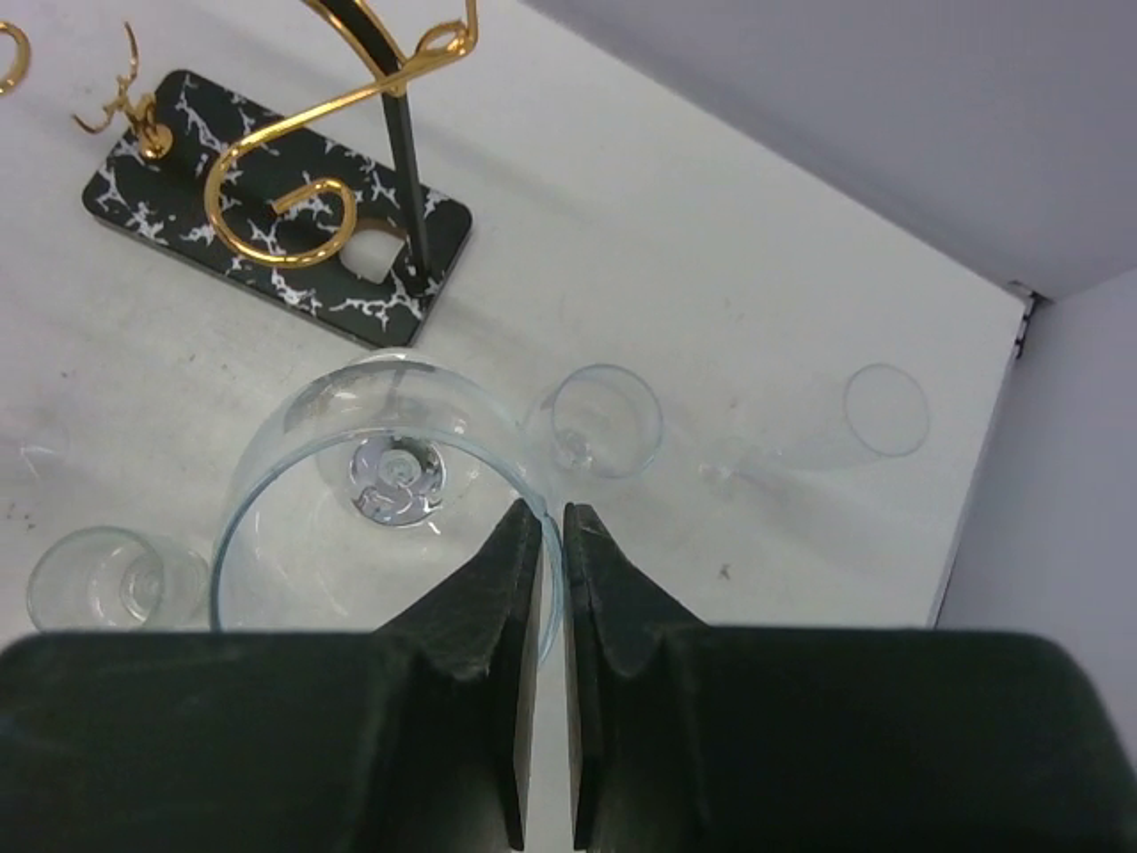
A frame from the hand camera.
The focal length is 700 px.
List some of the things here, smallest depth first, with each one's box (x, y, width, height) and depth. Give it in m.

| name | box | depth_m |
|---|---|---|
| small clear glass | [529, 364, 135, 116] | 0.372 |
| small clear glass | [27, 526, 181, 105] | 0.382 |
| small clear glass | [700, 364, 231, 123] | 0.392 |
| black and gold stand | [76, 0, 402, 347] | 0.529 |

